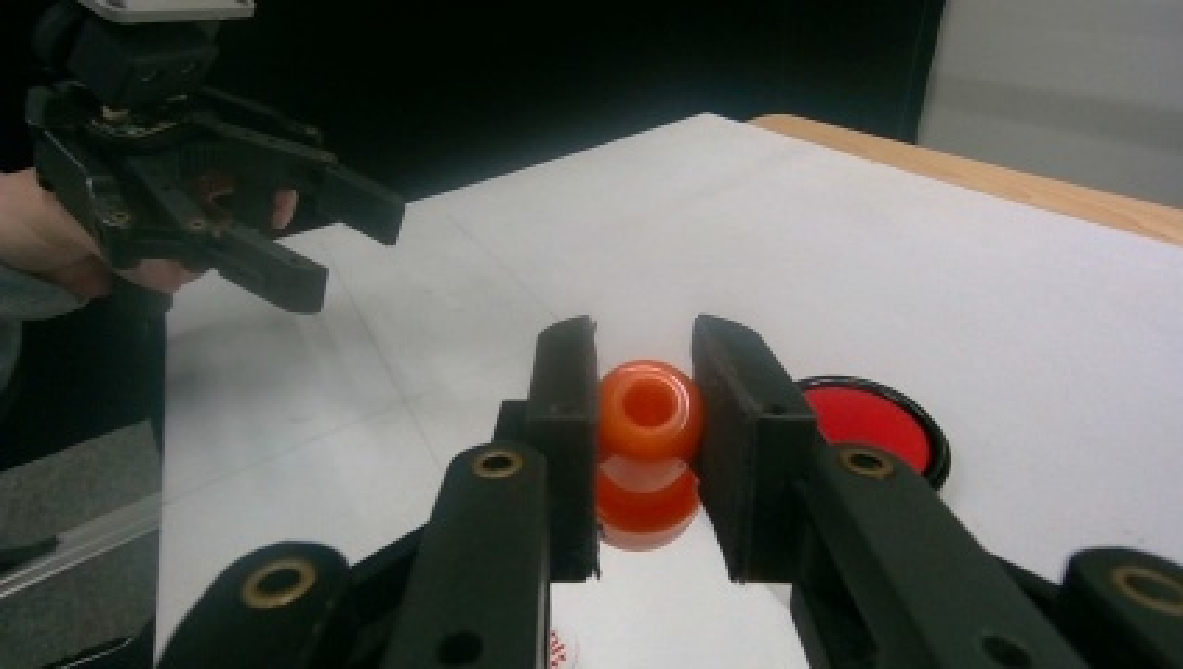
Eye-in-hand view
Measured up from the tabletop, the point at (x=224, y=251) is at 98 mm.
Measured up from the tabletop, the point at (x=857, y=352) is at 0 mm.
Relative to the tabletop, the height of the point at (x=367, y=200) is 85 mm.
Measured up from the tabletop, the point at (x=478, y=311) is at 0 mm.
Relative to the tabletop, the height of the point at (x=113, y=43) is 164 mm.
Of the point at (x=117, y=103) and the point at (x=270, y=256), the point at (x=270, y=256) is lower.
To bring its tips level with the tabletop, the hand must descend 114 mm.
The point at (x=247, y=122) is 122 mm above the tabletop.
